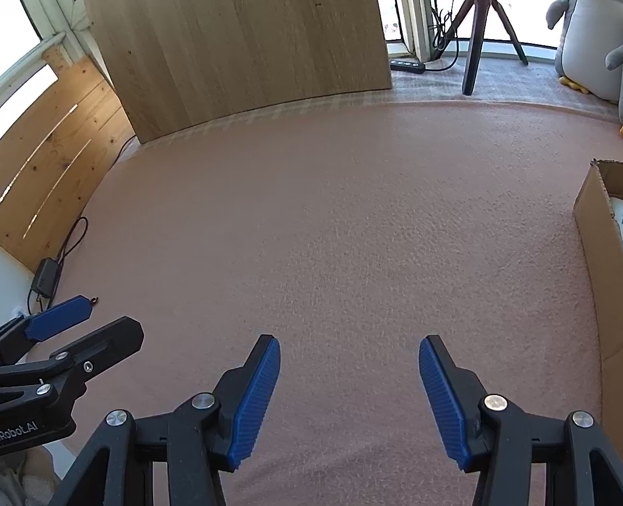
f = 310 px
1. Find the real distance, not the image one, between the spot at pixel (423, 282) and the spot at pixel (441, 483). No need to be exact.
Looks like 6 inches.
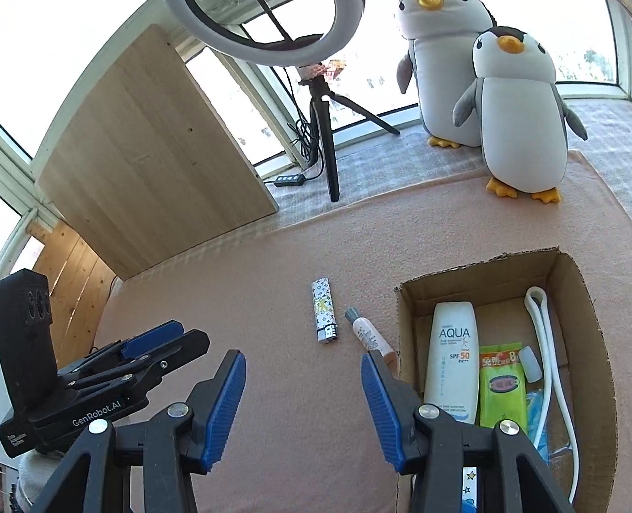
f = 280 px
2. Find the real distance, not the image one, between the spot at pixel (340, 261) and the spot at pixel (247, 55). No need to be exact.
Looks like 13 inches.
